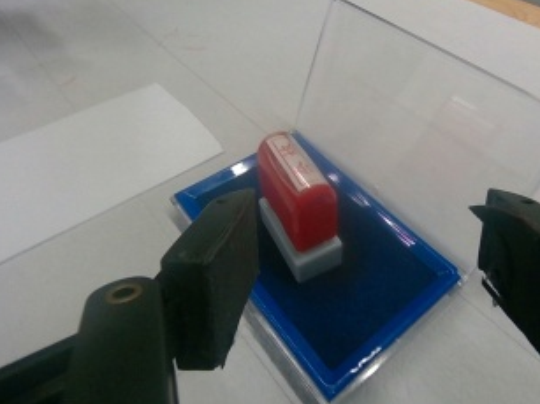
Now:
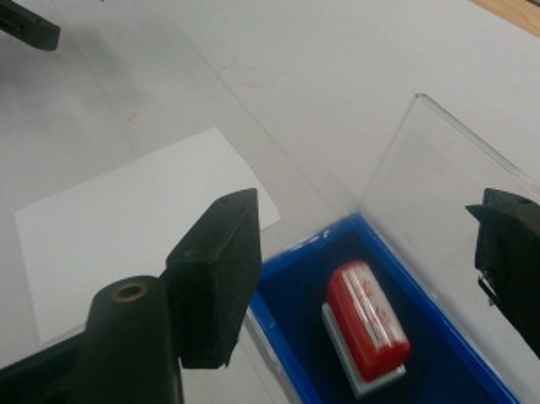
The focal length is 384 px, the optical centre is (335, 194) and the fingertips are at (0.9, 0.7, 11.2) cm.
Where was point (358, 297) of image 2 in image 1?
[281, 155]
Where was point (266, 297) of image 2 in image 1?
[199, 199]
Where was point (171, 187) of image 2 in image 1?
[111, 133]
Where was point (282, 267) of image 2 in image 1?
[220, 183]
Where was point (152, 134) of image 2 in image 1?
[91, 93]
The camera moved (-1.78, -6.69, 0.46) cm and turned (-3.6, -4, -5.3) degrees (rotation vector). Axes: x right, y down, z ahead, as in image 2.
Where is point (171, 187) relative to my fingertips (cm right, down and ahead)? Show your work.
Match in image 1: (111, 133)
Lens distortion: small
Corrected for the turn = (111, 133) rotated by (3.6, 4, 5.3) degrees = (150, 92)
Disparity in y = 92 - 187 = -95 px
Pixels from centre = 92 - 194 = -102 px
Depth = (focal length * move down - pixels from centre * move ahead) / disparity = (384 * (-6.69) - (-102) * 0.46) / (-95) = (-2568.96 - (-46.92)) / (-95) = -2522.04 / (-95) = 26.5 cm
Right of the camera = (x - centre x) * depth / focal length = (171 - 335) * 26.5 / 384 = -11.3 cm
Down from the camera = (y - centre y) * depth / focal length = (187 - 194) * 26.5 / 384 = -0.5 cm
Offset = (right, down, depth) - fingertips = (-11.3, -0.5, 26.5) - (0.9, 0.7, 11.2) = (-12.2, -1.2, 15.3) cm
Is that point where the fingertips would close? no
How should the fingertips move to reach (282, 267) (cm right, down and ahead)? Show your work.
Match in image 1: (220, 183)
Lens distortion: small
Corrected for the turn = (220, 183) rotated by (3.6, 4, 5.3) degrees = (251, 150)
Disparity in y = 150 - 267 = -117 px
Pixels from centre = 150 - 194 = -44 px
Depth = (focal length * move down - pixels from centre * move ahead) / disparity = (384 * (-6.69) - (-44) * 0.46) / (-117) = (-2568.96 - (-20.24)) / (-117) = -2548.72 / (-117) = 21.8 cm
Right of the camera = (x - centre x) * depth / focal length = (282 - 335) * 21.8 / 384 = -3.0 cm
Down from the camera = (y - centre y) * depth / focal length = (267 - 194) * 21.8 / 384 = 4.1 cm
Offset = (right, down, depth) - fingertips = (-3.0, 4.1, 21.8) - (0.9, 0.7, 11.2) = (-3.9, 3.4, 10.6) cm
Is that point where the fingertips would close? no
